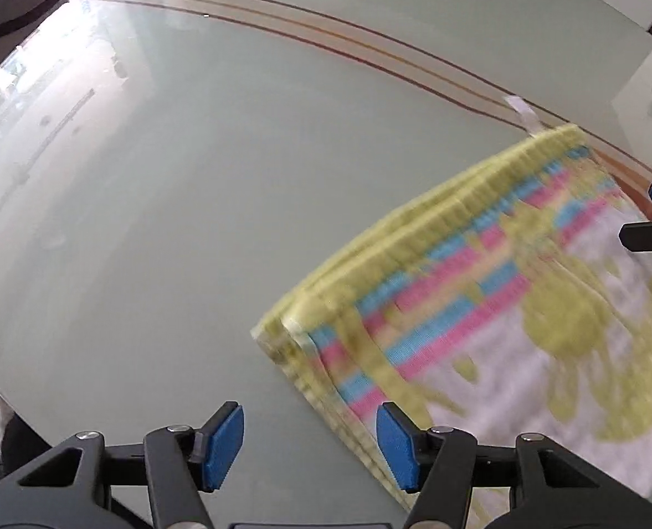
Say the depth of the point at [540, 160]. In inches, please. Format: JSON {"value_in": 9.0}
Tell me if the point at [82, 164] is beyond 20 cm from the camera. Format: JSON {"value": true}
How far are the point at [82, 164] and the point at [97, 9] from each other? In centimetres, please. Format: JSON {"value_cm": 24.0}
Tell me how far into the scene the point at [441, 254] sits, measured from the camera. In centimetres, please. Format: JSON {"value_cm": 20.3}
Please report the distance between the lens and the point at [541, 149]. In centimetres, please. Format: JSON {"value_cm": 23.1}
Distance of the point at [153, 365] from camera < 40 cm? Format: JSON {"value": true}
